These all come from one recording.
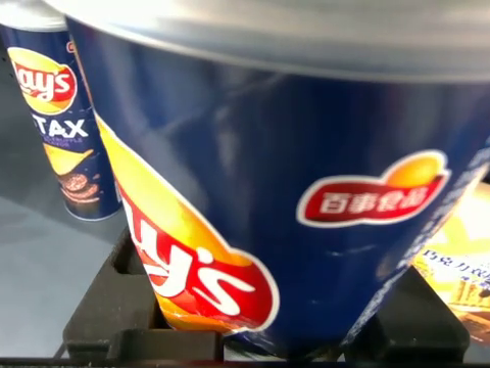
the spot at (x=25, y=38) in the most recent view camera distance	8 inches.
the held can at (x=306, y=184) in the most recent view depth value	2 inches.
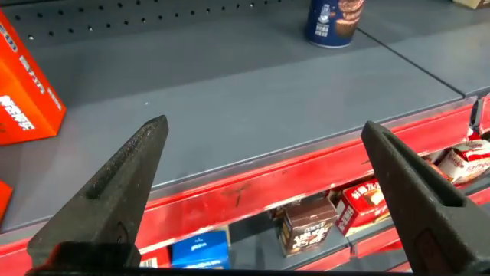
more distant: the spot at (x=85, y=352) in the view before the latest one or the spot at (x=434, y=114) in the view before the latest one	The spot at (x=85, y=352) in the view before the latest one.
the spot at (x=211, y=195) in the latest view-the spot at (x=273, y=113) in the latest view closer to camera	The spot at (x=211, y=195) in the latest view.
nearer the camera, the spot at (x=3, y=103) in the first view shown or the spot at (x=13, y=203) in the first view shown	The spot at (x=13, y=203) in the first view shown.
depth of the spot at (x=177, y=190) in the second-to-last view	2 inches.
